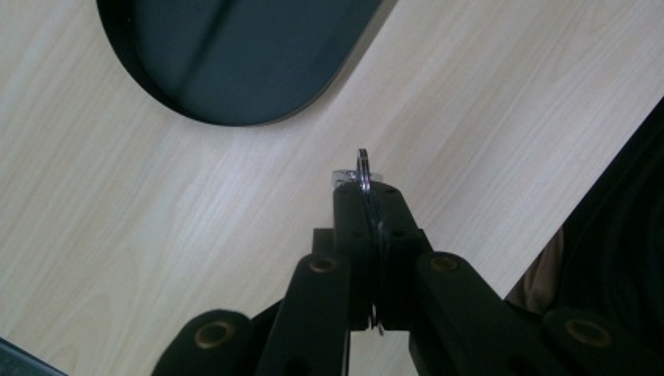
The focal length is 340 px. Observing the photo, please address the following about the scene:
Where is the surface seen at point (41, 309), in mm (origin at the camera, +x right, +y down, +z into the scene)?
(-215, 91, 251)

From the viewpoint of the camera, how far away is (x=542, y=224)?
0.247 m

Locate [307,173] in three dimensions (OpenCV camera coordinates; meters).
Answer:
(-0.016, -0.010, 0.240)

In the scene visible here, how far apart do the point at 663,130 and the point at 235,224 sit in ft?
1.154

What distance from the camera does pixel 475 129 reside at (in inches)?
9.33

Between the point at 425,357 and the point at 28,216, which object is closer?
the point at 425,357

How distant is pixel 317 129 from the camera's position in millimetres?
235

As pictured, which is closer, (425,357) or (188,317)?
(425,357)

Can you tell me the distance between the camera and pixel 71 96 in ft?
0.754

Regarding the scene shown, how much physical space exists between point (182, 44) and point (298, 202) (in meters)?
0.132

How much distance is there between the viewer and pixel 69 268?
24.7 centimetres

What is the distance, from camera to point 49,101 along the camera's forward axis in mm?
230

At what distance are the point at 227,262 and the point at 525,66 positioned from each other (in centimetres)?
25.1

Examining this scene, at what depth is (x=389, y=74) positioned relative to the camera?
231 mm

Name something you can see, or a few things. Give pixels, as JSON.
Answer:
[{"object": "thin metal key ring", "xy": [362, 166]}]

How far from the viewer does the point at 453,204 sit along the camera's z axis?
24.4 cm

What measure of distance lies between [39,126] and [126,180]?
6.8 centimetres
